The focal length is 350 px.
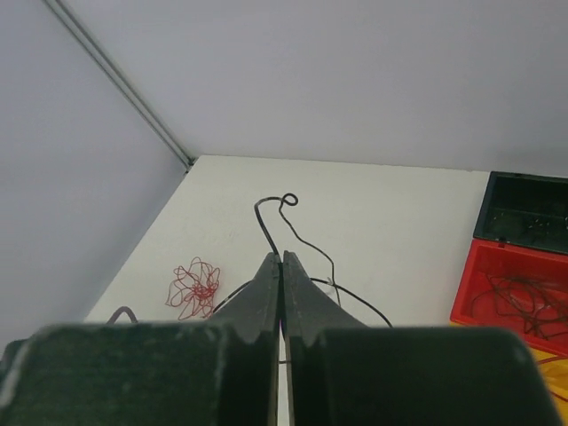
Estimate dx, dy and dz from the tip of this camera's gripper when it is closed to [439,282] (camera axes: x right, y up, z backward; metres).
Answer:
(0.235, -0.081, -0.372)

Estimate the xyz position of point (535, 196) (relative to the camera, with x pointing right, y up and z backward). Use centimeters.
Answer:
(36.7, 3.1, -50.2)

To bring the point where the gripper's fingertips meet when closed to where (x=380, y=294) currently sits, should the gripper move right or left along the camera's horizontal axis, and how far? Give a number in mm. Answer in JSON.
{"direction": "right", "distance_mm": 152}

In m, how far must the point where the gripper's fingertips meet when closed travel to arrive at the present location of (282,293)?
0.05

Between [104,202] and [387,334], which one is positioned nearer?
[387,334]

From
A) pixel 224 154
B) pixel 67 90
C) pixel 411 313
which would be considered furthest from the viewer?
pixel 224 154

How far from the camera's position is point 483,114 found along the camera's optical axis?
1.707ft

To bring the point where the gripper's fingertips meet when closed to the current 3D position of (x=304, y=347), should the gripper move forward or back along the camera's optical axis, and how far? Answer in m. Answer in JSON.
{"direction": "back", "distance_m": 0.106}

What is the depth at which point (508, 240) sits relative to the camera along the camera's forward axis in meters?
0.44

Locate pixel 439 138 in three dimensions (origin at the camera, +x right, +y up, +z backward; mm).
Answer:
(264, 137, -589)

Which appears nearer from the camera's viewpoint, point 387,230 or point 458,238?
point 458,238

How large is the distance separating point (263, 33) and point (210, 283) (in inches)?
18.44

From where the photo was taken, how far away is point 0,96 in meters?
0.66

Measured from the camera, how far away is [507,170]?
1.918ft

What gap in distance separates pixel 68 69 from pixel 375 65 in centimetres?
65.2

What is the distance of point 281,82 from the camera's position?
0.64 meters

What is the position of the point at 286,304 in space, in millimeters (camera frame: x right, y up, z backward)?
(0, -23, -91)

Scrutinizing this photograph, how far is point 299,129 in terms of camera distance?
0.72 meters

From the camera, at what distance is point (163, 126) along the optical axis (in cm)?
94.2

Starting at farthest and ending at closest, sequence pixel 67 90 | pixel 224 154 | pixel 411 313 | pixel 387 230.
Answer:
pixel 224 154
pixel 67 90
pixel 387 230
pixel 411 313

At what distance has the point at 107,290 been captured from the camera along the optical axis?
2.658ft

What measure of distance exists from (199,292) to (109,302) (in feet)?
0.82

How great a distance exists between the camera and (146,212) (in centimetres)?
96.1

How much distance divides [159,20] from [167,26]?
17mm

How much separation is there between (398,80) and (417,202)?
21.4 cm

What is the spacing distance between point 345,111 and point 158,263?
527 mm

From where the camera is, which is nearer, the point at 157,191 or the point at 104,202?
the point at 104,202
